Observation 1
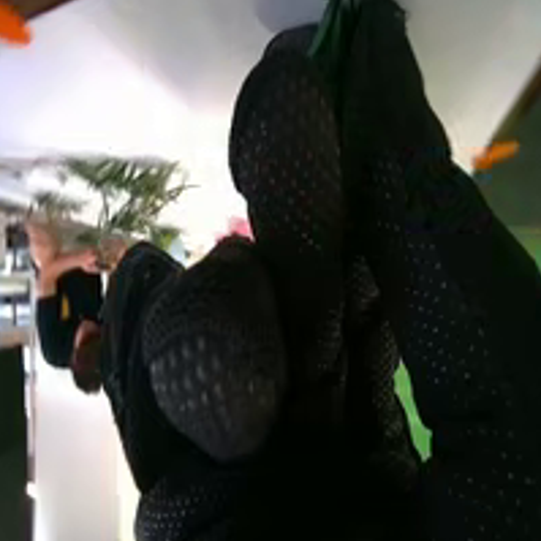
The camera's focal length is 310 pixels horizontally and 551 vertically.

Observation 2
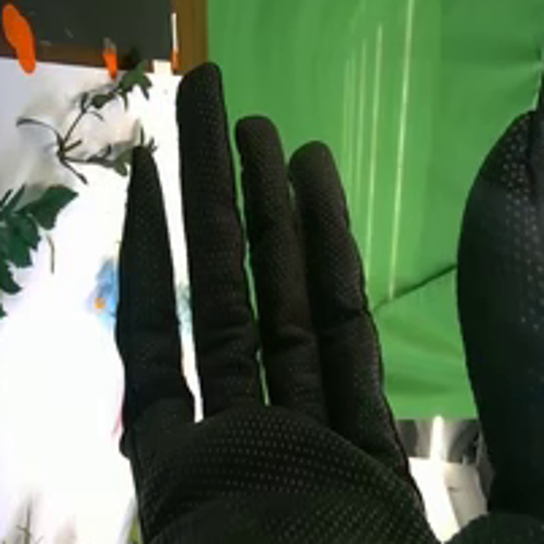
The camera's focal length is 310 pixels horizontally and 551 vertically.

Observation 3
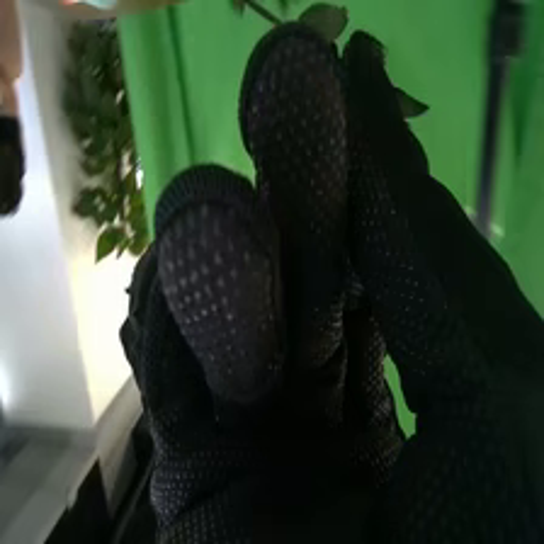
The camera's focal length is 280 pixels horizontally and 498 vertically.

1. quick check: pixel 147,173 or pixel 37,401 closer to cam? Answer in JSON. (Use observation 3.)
{"estimate": "pixel 147,173"}
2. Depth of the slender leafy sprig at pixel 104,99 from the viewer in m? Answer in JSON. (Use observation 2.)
{"estimate_m": 0.247}
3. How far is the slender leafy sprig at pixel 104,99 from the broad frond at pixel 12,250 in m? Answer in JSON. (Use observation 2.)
{"estimate_m": 0.103}
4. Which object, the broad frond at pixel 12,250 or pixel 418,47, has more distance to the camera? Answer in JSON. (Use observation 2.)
{"estimate": "pixel 418,47"}
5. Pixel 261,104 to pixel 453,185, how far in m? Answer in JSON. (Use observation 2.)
{"estimate_m": 0.851}
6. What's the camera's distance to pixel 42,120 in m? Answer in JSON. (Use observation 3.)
{"estimate_m": 2.332}
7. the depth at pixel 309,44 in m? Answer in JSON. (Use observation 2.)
{"estimate_m": 1.250}
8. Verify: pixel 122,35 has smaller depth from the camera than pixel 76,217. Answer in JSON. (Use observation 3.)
{"estimate": true}
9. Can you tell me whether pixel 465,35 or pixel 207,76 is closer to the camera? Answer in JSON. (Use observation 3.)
{"estimate": "pixel 465,35"}
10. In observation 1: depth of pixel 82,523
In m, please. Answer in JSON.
{"estimate_m": 2.955}
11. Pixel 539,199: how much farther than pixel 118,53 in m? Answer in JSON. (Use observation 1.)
{"estimate_m": 0.141}
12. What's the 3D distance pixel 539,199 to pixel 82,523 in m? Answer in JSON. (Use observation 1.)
{"estimate_m": 3.663}
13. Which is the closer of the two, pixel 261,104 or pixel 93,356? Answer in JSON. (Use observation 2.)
{"estimate": "pixel 93,356"}
